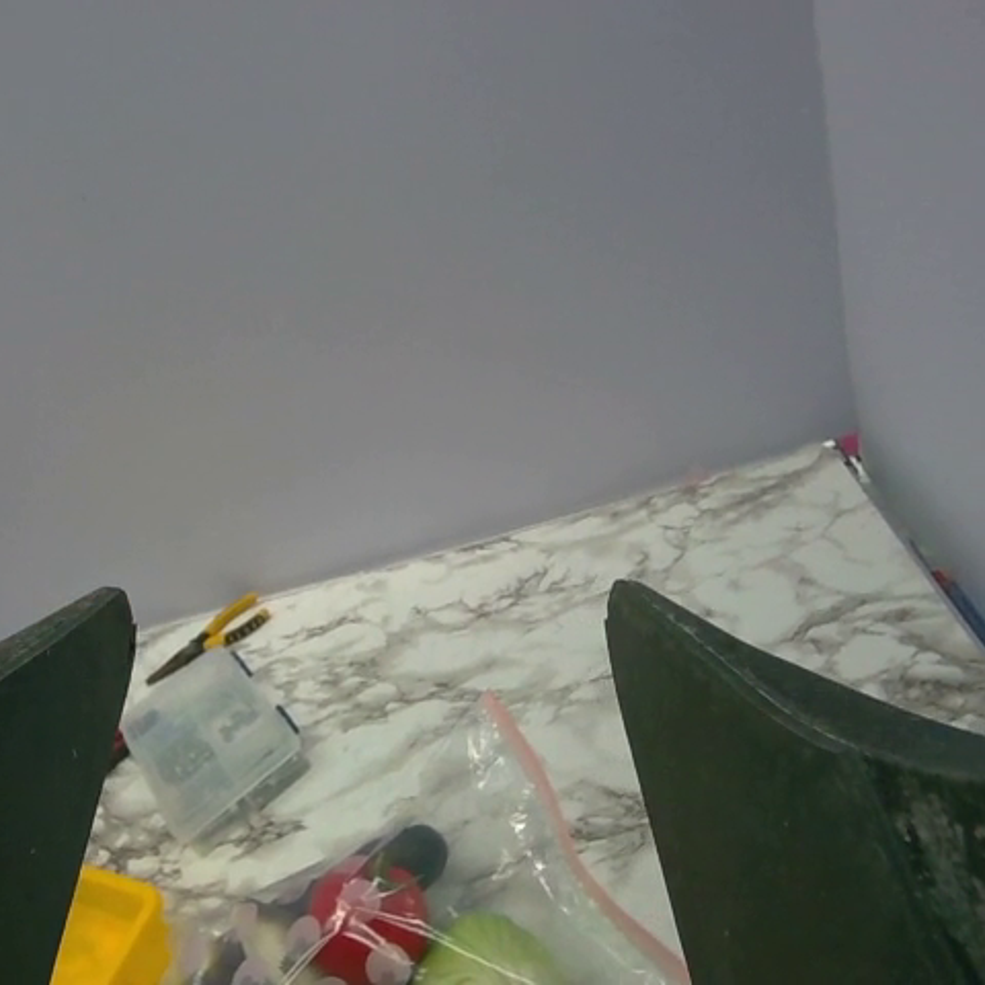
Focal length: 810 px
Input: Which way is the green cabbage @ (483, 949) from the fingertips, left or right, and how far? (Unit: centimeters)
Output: Roughly 5.7 centimeters to the right for the green cabbage @ (483, 949).
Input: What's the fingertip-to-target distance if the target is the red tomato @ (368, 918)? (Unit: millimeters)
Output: I'd put it at 411 millimeters.
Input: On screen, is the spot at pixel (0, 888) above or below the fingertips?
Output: The spot at pixel (0, 888) appears below the fingertips in the frame.
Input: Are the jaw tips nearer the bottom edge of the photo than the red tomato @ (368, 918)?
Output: No.
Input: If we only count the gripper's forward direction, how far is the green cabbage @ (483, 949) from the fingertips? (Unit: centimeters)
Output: 2.1 centimeters along the approach axis.
